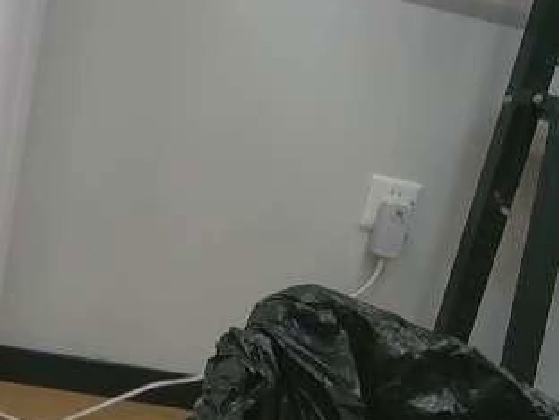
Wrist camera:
* **depth at point column 475, row 415 (cm):** 29.7
* **depth at point column 276, row 70 (cm):** 107.5
* **depth at point column 439, row 241 (cm):** 118.3
